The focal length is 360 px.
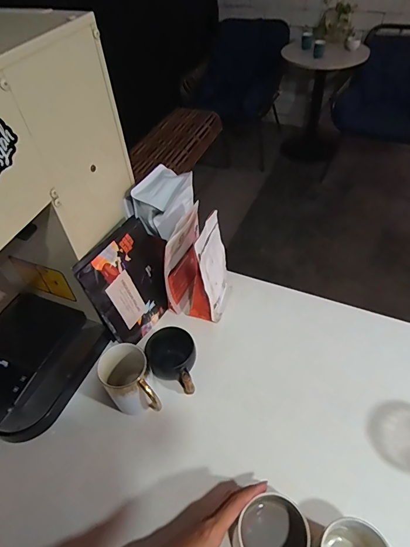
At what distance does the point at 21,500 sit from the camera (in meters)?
0.500

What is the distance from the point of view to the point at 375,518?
18.22 inches

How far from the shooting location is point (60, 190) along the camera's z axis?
44.3cm

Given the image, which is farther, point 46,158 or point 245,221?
point 245,221

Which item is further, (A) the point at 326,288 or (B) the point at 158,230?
(A) the point at 326,288

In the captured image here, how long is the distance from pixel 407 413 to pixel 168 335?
0.376 metres

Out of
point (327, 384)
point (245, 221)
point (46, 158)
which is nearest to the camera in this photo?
point (46, 158)

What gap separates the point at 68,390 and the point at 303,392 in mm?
421

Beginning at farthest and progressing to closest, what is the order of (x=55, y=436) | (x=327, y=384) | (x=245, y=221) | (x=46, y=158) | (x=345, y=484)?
(x=245, y=221), (x=327, y=384), (x=55, y=436), (x=345, y=484), (x=46, y=158)

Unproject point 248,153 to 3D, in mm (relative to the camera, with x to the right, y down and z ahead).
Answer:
(276, -768, 2320)

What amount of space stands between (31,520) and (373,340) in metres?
0.609

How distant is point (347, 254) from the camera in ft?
6.075

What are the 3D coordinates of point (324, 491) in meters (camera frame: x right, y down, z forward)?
(0.164, 0.298, 0.494)

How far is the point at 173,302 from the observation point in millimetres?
660

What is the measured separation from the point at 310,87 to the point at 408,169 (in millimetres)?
839

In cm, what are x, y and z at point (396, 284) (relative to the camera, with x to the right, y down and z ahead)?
(88.0, 5.0, 166.0)

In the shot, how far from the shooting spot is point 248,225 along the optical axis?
79.50 inches

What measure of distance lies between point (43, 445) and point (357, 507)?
0.453 metres

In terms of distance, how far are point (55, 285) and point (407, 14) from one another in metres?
2.378

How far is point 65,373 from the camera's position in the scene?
579 millimetres

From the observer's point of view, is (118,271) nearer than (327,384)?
Yes

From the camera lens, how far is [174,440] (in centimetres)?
52.3

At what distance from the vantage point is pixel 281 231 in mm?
2009
